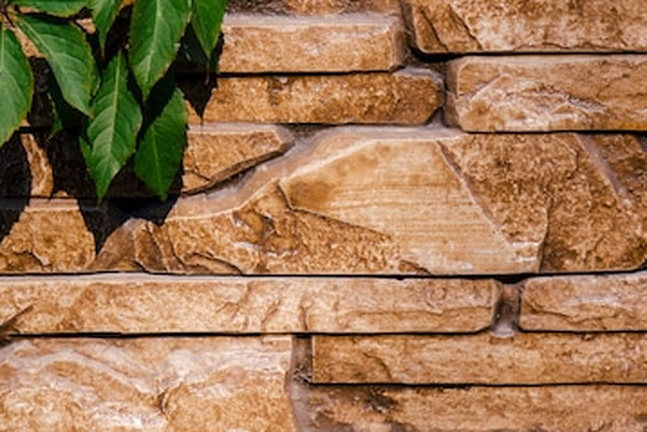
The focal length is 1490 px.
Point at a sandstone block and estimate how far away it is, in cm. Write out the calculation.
Pixel: (416, 210)
Opposite edges: (118, 232), (644, 194)
Size in pixels = sqrt((644 - 118)^2 + (232 - 194)^2) = 527 px
Physical size ≈ 35.4 cm
Depth = focal length * physical size / size in pixels = 1490 * 35.4 / 527 = 100.1 cm
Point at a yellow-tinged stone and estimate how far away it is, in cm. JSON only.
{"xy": [121, 391], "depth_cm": 101.1}
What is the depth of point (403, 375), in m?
1.013
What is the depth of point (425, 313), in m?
1.007
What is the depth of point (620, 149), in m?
0.999
